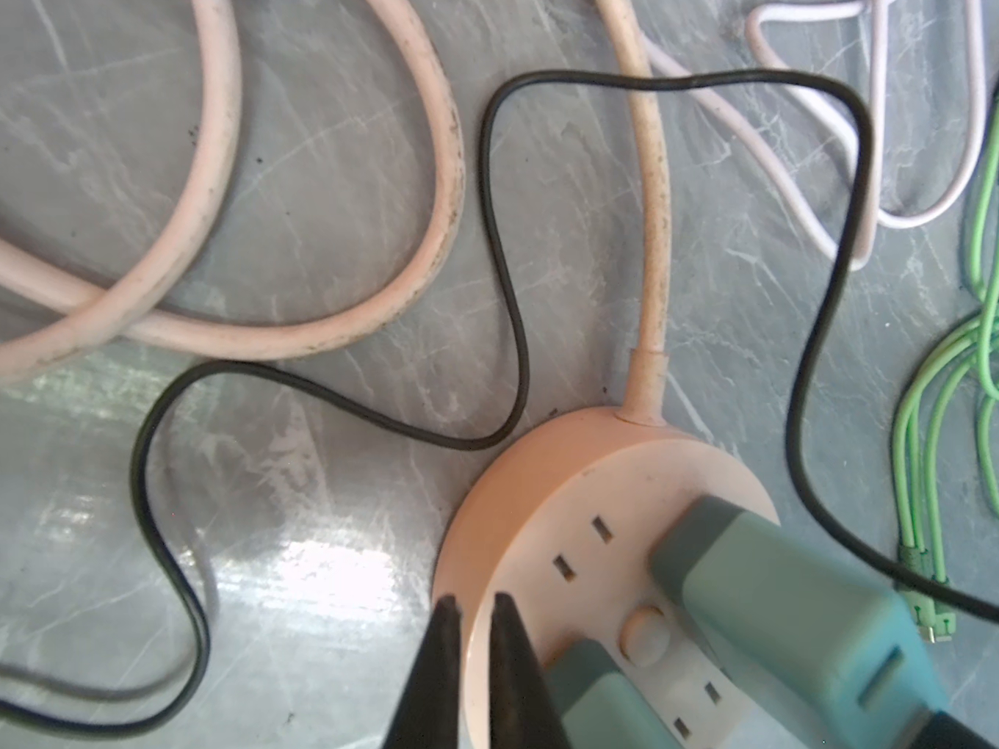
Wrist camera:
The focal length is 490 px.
[request] Camera's view: is rightward or leftward the way to push the round pale-pink plastic socket hub near (x=513, y=520) so it ends up touching the teal plug near (x=781, y=598)?
[reply] Rightward
[request] If the image is turned a quarter turn clockwise, does the teal plug near (x=781, y=598) end up higher or lower than the round pale-pink plastic socket hub near (x=513, y=520)?
[reply] Lower
